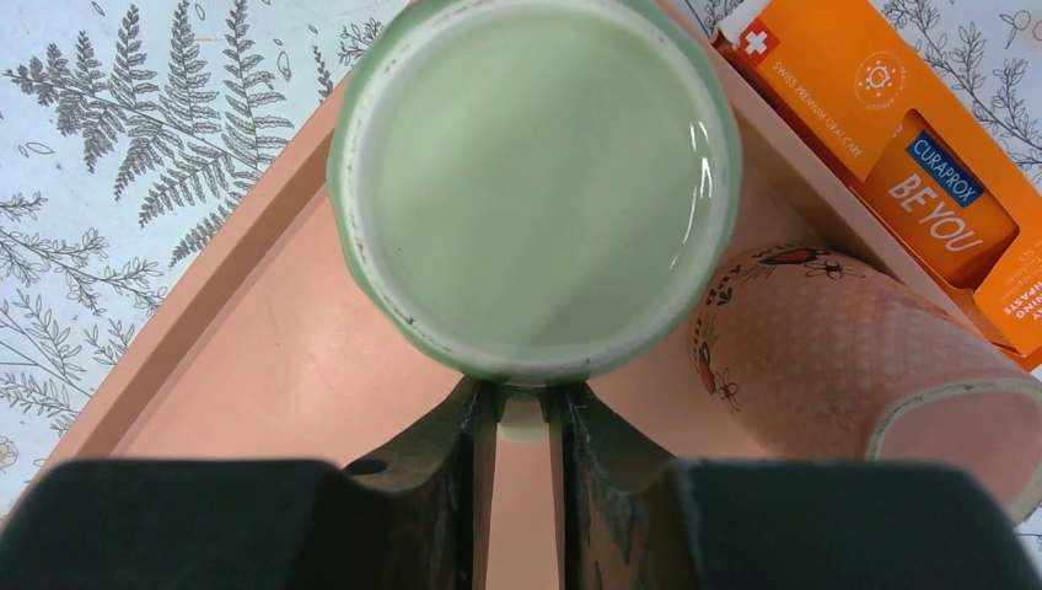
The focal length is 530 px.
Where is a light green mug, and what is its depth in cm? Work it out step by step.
Position in the image: (537, 153)
Edges: (331, 192), (737, 192)
Span in the image = 737 - 331 = 406 px
Actual span ≈ 7.6 cm
Depth = focal length * actual span / span in the image = 530 * 7.6 / 406 = 9.9 cm
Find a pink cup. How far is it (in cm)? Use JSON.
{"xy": [852, 375], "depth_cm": 12.4}
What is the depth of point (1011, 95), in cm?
19.5
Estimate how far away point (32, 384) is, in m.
0.221
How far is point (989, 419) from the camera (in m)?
0.113
